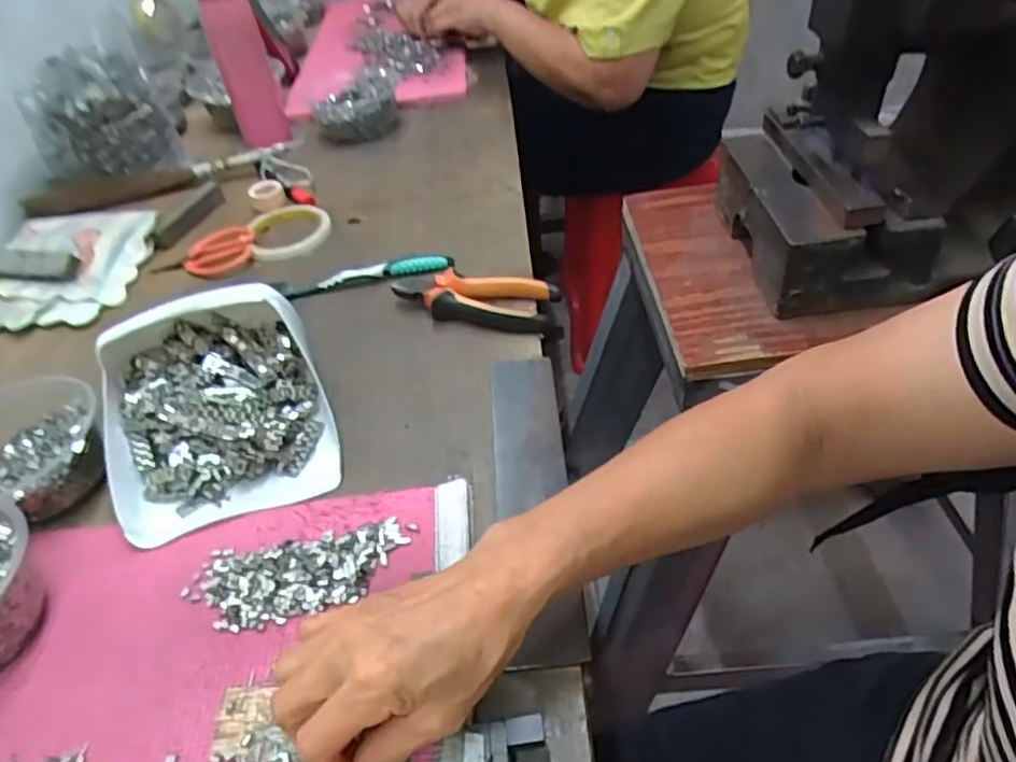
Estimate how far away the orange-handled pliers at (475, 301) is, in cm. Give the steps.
Opposite edges: (390, 288), (545, 309)
True size across the line of sight ≈ 14.0 cm
Apparent size = sqrt((545 - 390)^2 + (309 - 288)^2) = 156 px
Focal length ≈ 680 px
Depth = focal length * true size / apparent size = 680 * 14.0 / 156 = 61.0 cm
